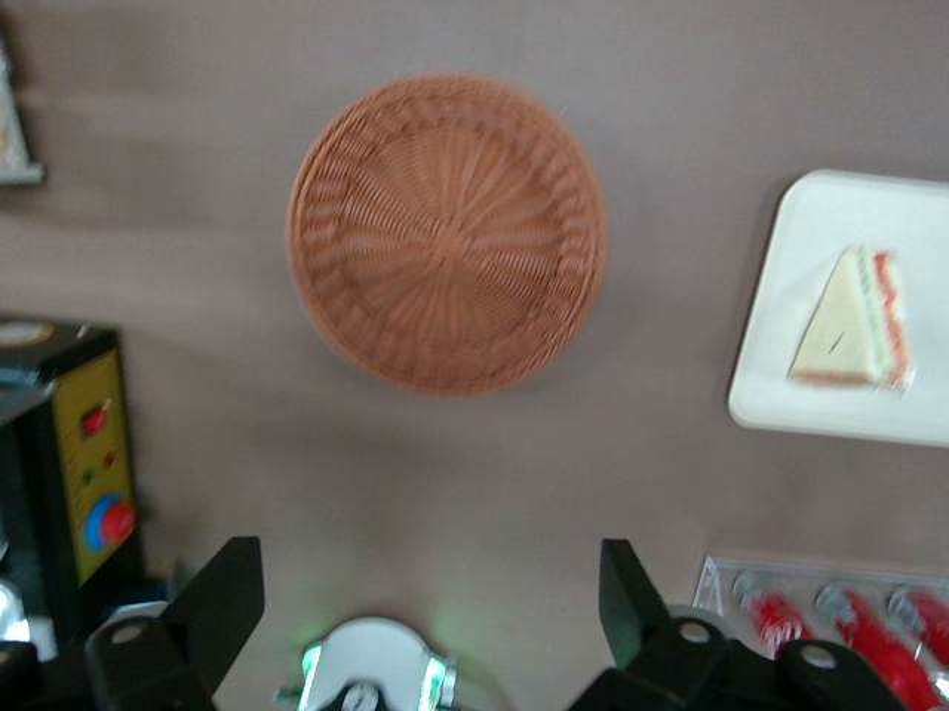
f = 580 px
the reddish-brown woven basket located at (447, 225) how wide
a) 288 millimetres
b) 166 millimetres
a) 288 millimetres
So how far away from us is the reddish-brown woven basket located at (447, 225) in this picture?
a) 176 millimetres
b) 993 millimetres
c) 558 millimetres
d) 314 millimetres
c) 558 millimetres
